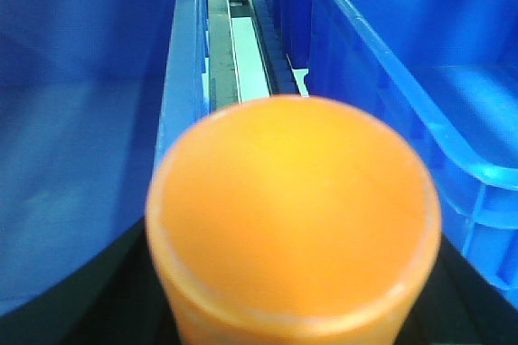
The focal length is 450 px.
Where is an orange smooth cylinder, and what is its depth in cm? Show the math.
Pixel: (295, 196)
Opposite edges: (145, 222), (440, 222)
Span in pixels = 440 - 145 = 295 px
True span: about 4.9 cm
Depth = focal length * true span / span in pixels = 450 * 4.9 / 295 = 7.5 cm
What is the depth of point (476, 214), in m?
0.209
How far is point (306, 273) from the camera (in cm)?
6.6
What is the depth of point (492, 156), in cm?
48.6
